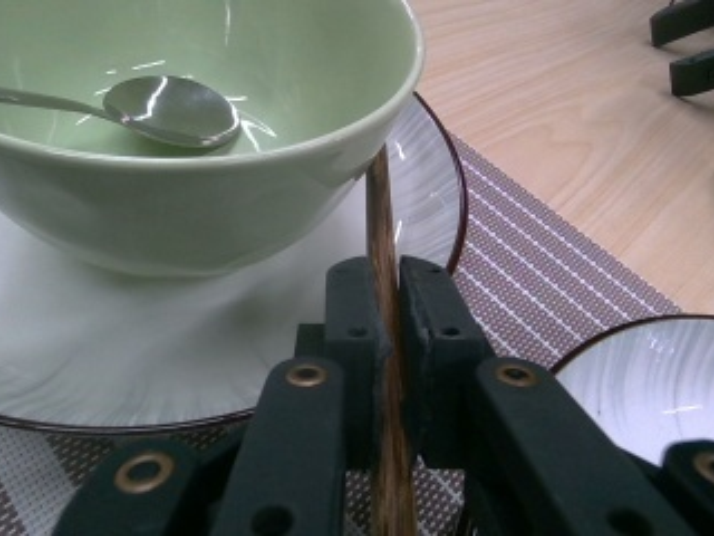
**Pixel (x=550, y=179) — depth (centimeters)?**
It's 22.9 centimeters away.

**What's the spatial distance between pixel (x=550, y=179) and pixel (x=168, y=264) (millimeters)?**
183 millimeters

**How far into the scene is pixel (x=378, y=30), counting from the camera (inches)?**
Close to 5.4 inches.

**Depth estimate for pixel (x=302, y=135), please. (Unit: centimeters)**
The camera is 16.6 centimeters from pixel (x=302, y=135).

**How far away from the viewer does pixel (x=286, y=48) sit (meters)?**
Its depth is about 0.162 meters.

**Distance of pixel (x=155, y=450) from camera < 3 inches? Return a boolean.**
True

